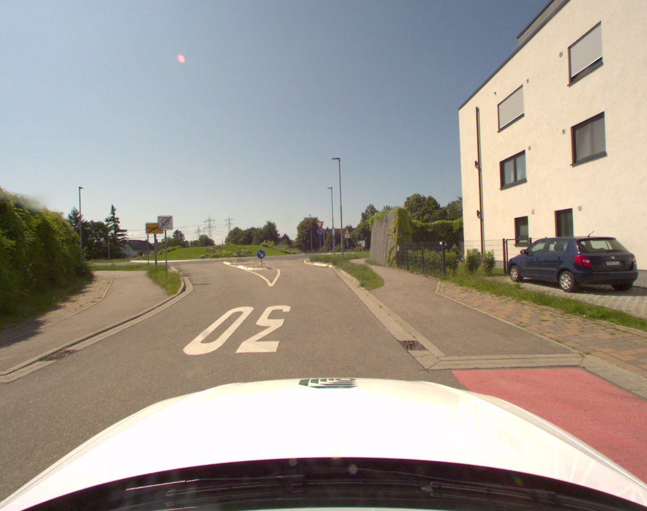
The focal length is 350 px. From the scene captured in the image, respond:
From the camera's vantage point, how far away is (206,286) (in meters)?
14.8

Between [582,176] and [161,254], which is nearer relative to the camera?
[582,176]

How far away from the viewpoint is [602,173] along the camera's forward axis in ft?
36.3

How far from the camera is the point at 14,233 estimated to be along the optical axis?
11.5 m

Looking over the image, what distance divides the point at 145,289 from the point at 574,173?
674 inches

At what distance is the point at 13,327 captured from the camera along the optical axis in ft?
26.3

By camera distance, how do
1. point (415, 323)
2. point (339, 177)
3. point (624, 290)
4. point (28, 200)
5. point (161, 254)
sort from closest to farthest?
point (415, 323) < point (624, 290) < point (28, 200) < point (339, 177) < point (161, 254)

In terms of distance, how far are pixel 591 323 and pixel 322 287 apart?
8354mm

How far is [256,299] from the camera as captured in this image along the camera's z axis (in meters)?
10.5

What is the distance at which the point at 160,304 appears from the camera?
1037 centimetres

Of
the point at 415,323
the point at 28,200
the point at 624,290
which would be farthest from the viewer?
the point at 28,200

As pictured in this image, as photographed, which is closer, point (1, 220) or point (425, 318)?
point (425, 318)

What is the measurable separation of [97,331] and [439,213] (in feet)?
228

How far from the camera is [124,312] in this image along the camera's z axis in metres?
9.32

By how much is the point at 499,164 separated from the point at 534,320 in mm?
12865

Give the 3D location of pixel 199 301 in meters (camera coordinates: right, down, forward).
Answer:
(-3.79, 1.38, 10.68)

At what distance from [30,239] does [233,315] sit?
8.90 meters

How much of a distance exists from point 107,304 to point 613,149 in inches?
648

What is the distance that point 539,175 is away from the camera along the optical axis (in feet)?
46.7

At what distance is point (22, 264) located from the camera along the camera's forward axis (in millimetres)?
11716

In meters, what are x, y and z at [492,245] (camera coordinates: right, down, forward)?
(8.92, -0.53, 18.41)

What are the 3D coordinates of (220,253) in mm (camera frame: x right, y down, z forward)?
(-13191, -219, 44728)

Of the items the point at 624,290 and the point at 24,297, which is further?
the point at 24,297
